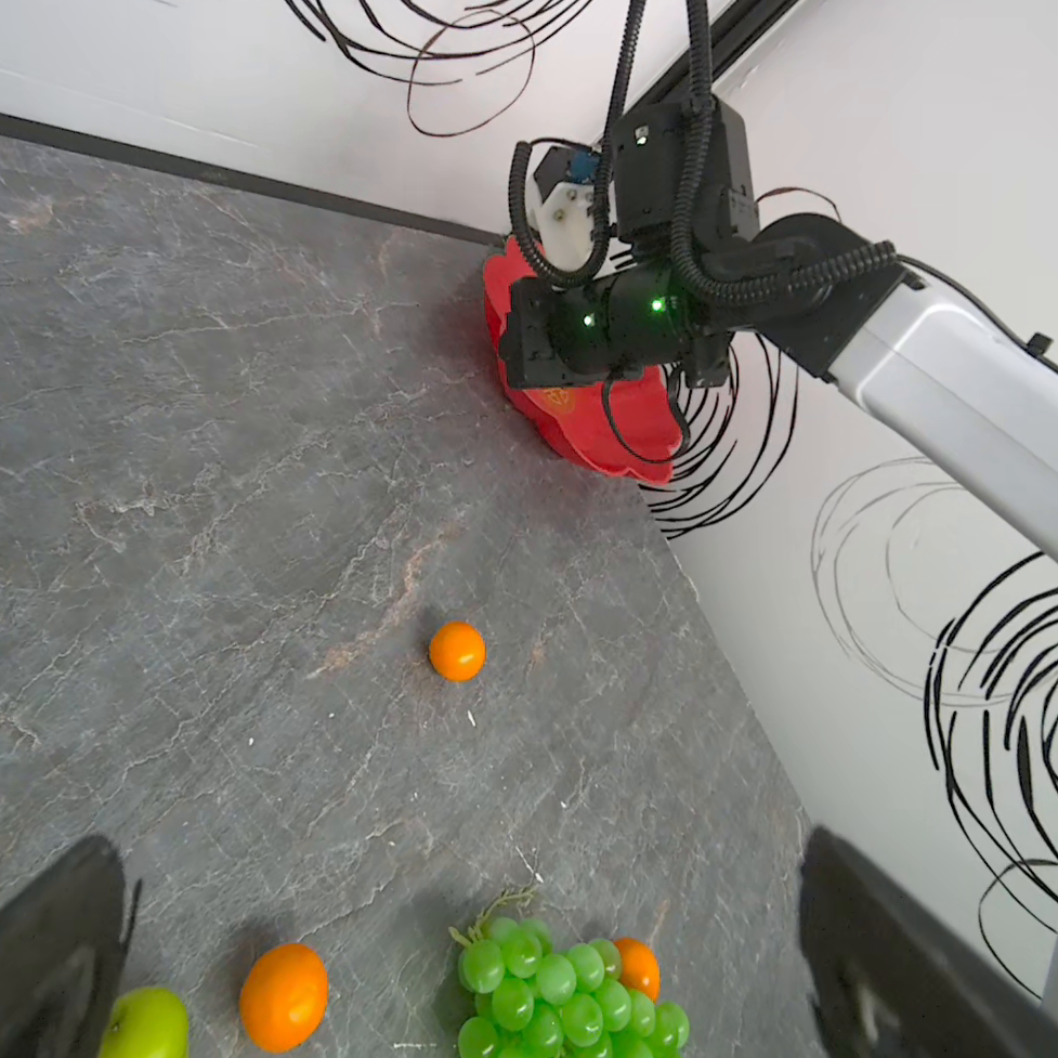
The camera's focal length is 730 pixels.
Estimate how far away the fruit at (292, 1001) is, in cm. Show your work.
True size ≈ 3.3 cm
Edges: (247, 979), (323, 1017)
Size in pixels = √((323 − 247)² + (1017 − 979)²) = 85 px
Distance from the camera = focal length × true size / size in pixels = 730 × 3.3 / 85 = 28.3 cm
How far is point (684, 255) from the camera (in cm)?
37.2
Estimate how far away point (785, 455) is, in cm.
69.6
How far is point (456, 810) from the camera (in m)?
0.40
